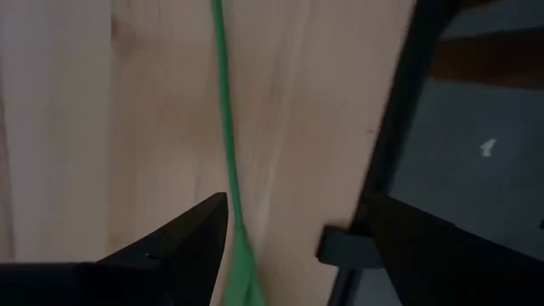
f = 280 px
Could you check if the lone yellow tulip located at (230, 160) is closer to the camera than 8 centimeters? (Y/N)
N
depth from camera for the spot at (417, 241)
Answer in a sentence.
I'd estimate 7.3 centimeters.
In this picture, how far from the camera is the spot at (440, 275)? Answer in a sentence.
I'd estimate 6.5 centimeters.
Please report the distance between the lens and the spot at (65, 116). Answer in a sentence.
That's 13.5 centimeters.
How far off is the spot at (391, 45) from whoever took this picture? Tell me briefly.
Roughly 15.1 centimeters from the viewpoint.
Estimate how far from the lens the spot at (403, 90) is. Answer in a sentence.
The depth is 16.0 centimeters.
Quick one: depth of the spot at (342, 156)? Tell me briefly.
Roughly 16.7 centimeters.
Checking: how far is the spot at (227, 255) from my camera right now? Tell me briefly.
Close to 17.4 centimeters.
